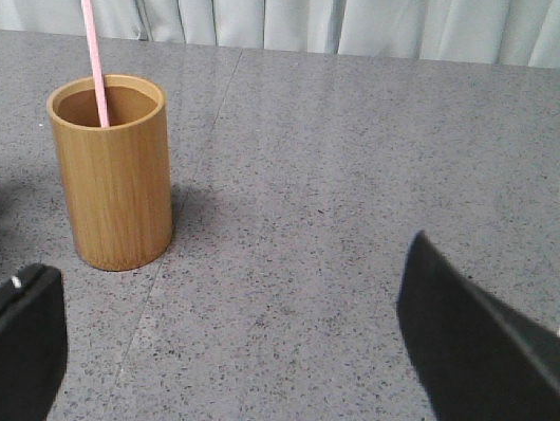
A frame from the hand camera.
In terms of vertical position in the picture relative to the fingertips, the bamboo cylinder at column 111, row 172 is further up.
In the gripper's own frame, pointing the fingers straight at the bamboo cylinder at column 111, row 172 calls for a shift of 7.7 centimeters left and 6.4 centimeters down.
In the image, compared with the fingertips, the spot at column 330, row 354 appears lower.
